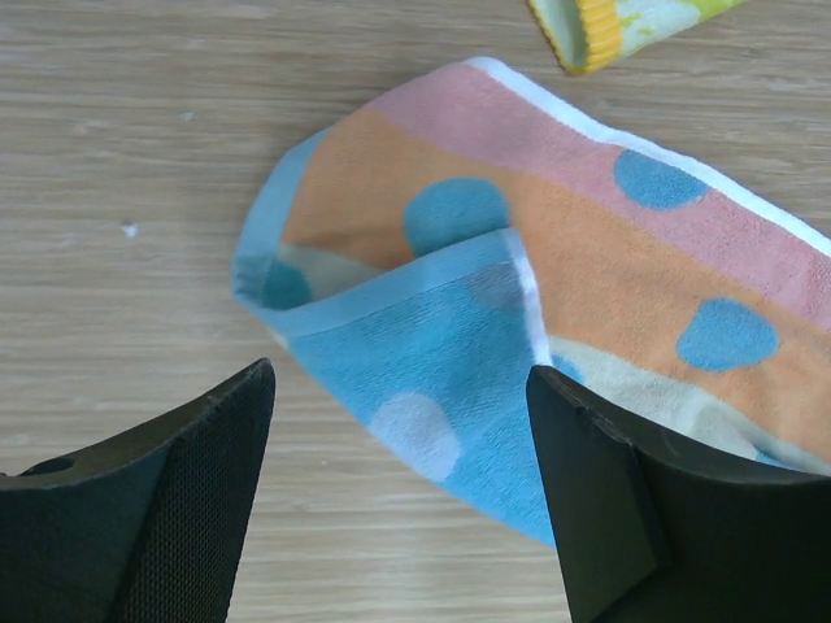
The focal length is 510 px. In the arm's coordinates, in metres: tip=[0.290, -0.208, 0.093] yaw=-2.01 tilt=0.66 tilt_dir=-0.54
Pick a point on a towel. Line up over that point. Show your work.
Towel: pixel (469, 234)
Spot straight below the gripper: (394, 326)
Offset right in the image ≈ 0.034 m
Offset up in the image ≈ 0.037 m
Image right, in the arm's axes = (cos(yaw), sin(yaw)) = (cos(-2.01), sin(-2.01)) = (-0.425, -0.905)
Image up, in the arm's axes = (-sin(yaw), cos(yaw)) = (0.905, -0.425)
Move = offset right × image right + offset up × image up = 0.034 × (-0.425, -0.905) + 0.037 × (0.905, -0.425) = (0.019, -0.046) m
New position = tip + move = (0.290, -0.208) + (0.019, -0.046) = (0.309, -0.254) m
Length of the move = √(0.019² + (-0.046)²) = 0.050 m
Lined up before moving (within 0.02 m)? 0.050 ≥ 0.02, so no
